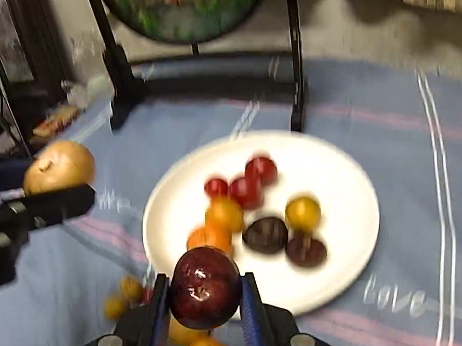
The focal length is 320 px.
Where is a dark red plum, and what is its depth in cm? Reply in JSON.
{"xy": [205, 296], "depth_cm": 10.6}
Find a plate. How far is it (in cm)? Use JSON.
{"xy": [347, 186], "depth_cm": 34.2}
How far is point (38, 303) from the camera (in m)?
0.340
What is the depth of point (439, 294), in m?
0.240
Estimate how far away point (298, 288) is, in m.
0.289
